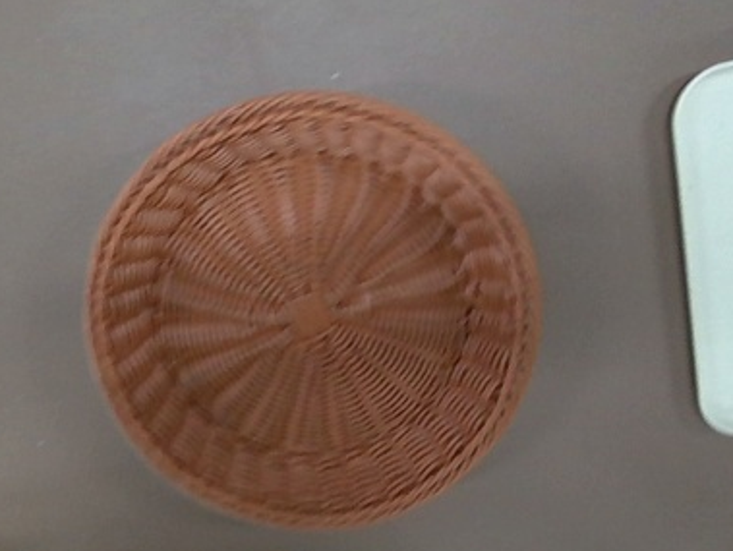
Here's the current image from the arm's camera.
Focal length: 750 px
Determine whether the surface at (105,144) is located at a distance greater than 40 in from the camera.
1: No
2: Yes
1

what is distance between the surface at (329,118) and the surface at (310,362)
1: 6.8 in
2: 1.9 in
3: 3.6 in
1

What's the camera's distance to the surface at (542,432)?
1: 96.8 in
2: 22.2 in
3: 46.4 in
2

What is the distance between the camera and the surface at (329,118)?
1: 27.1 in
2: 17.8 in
2

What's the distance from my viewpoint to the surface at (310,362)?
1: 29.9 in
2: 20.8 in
2

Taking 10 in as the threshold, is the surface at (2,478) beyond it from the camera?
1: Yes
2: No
1

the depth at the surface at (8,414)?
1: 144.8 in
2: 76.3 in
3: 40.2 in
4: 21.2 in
4

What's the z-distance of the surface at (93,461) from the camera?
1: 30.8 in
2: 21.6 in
2

